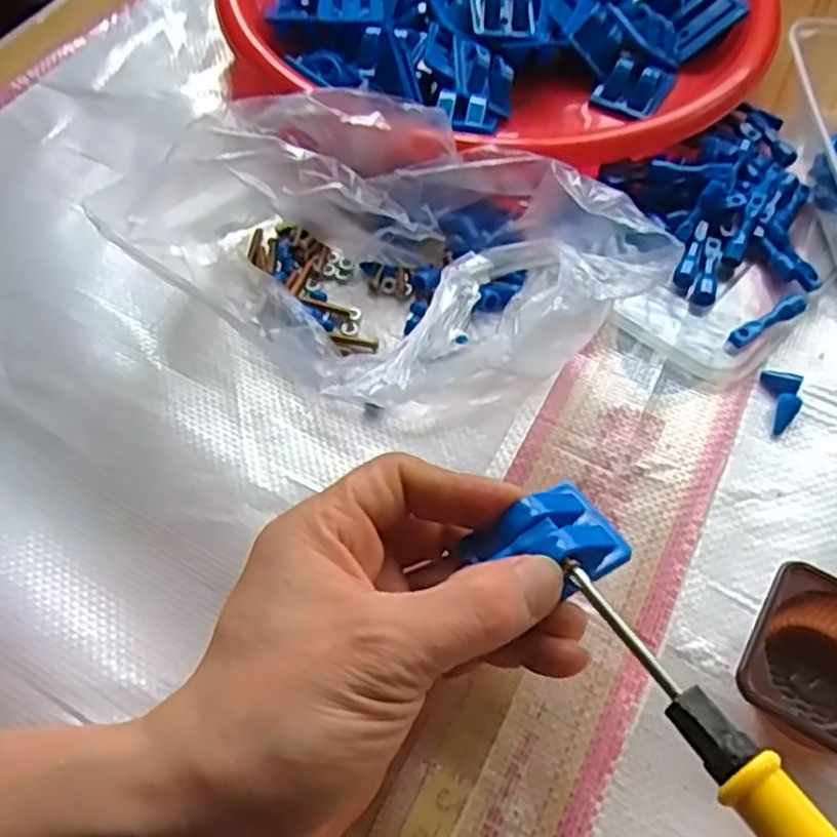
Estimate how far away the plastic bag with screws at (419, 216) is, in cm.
32.5
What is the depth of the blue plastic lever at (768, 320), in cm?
34.2
